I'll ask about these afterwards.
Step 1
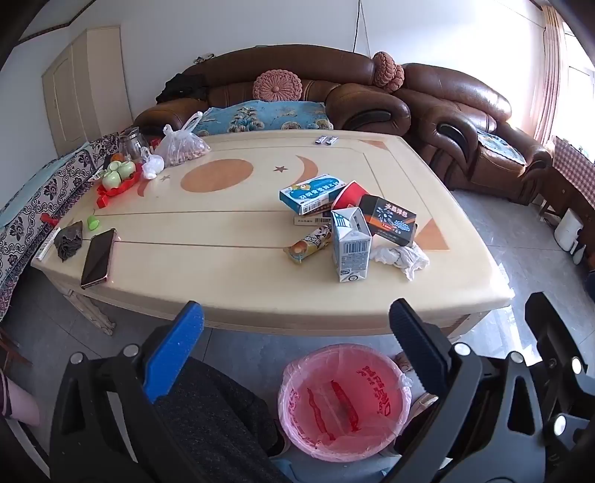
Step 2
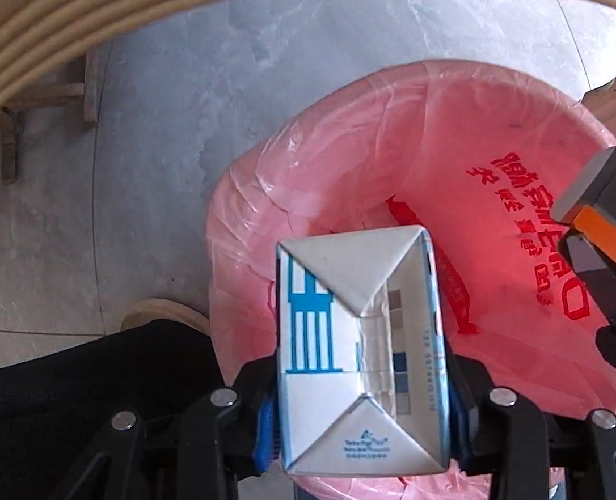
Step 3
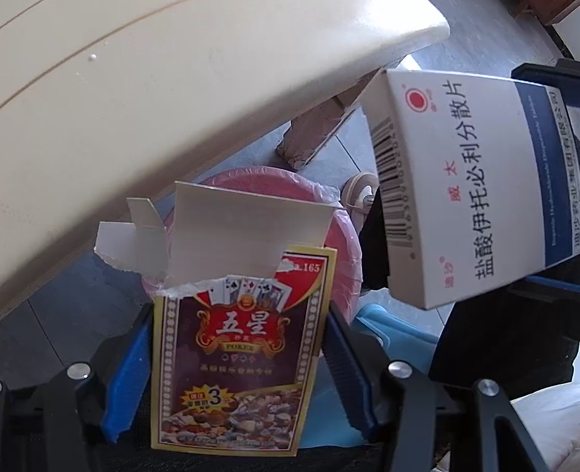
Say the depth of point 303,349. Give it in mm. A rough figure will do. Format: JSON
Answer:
{"estimate_mm": 118}
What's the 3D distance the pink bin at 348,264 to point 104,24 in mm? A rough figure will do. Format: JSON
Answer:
{"estimate_mm": 426}
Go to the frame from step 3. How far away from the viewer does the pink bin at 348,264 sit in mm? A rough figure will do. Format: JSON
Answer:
{"estimate_mm": 476}
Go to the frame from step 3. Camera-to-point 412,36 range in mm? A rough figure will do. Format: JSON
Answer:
{"estimate_mm": 219}
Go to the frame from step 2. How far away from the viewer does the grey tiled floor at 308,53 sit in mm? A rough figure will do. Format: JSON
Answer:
{"estimate_mm": 417}
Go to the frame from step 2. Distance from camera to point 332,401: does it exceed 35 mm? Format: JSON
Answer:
{"estimate": true}
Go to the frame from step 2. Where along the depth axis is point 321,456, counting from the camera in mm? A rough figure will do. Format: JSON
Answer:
{"estimate_mm": 71}
